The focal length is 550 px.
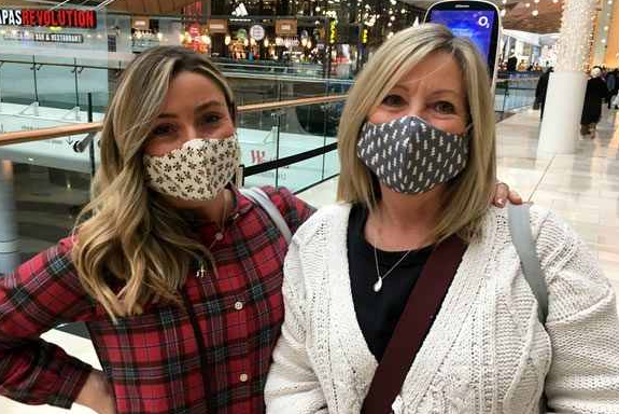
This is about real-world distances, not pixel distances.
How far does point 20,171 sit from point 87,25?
13069 mm

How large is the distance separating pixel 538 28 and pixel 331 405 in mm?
38014

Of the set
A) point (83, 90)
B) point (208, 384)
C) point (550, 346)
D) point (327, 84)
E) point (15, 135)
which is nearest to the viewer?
point (550, 346)

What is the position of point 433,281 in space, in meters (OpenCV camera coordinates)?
(0.25, 0.15, 1.10)

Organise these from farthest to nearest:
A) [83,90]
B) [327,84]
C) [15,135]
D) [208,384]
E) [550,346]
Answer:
1. [83,90]
2. [327,84]
3. [15,135]
4. [208,384]
5. [550,346]

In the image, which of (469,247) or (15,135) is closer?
(469,247)

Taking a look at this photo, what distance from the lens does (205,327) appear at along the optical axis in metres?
1.25

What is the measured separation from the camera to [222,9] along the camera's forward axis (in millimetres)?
28576

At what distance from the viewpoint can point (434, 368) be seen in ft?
3.40

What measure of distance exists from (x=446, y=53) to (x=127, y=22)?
1711cm

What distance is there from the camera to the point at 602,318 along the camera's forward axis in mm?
1032

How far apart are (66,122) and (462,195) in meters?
7.79

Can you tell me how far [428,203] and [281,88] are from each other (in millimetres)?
6336

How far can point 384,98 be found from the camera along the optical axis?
1151 mm

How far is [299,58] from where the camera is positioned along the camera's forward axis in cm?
2244

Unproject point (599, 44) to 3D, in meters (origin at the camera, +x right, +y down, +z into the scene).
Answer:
(13.68, -7.65, 26.25)

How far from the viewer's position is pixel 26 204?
3973mm

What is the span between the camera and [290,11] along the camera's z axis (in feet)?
89.8

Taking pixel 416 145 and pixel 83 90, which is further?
pixel 83 90

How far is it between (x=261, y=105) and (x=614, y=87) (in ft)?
66.4

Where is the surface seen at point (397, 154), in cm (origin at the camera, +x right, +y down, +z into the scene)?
(18, -11, 112)

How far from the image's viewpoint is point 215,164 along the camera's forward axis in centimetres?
129
